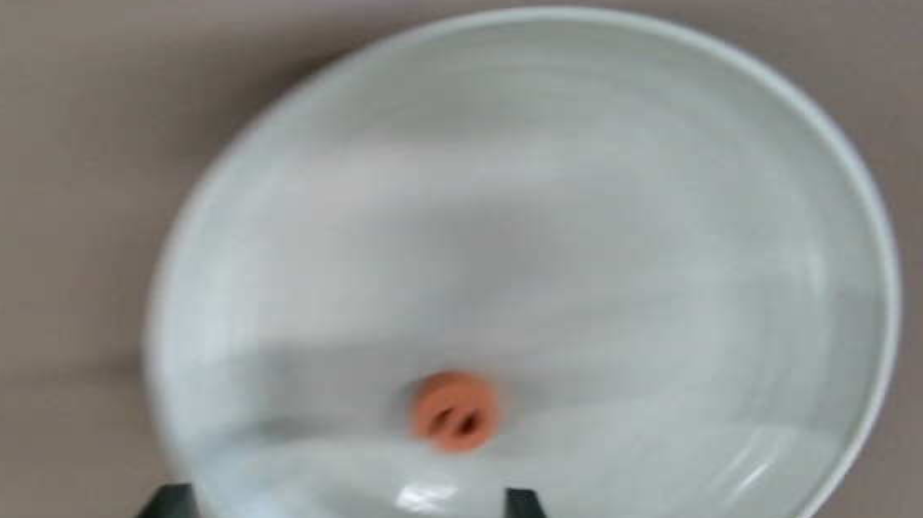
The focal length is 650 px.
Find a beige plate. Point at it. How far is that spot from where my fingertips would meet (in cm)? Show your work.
Where the fingertips would meet: pixel (353, 512), depth ≈ 16.4 cm
Beige plate: pixel (525, 175), depth ≈ 17.4 cm
Ahead = object depth − fingertip depth = 17.4 − 16.4 = 1.0 cm
Right of the fingertips ≈ 4.6 cm
Down from the fingertips ≈ -8.7 cm
Total distance = √(ahead² + right² + down²) = √(1.0² + 4.6² + (-8.7)²) = 9.9 cm
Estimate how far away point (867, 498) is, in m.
0.218
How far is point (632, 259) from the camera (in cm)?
18.3
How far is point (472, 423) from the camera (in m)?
0.197
